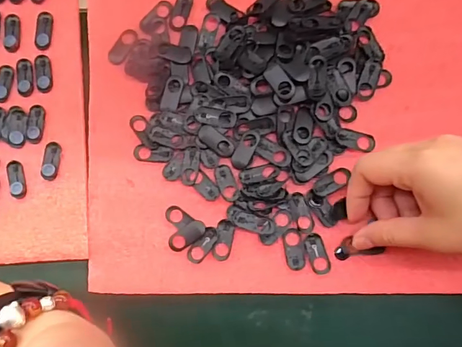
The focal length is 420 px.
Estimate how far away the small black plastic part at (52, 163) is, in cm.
34.5
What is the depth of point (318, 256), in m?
0.315
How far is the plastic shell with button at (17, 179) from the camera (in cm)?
34.6
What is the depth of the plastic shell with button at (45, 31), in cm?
35.4
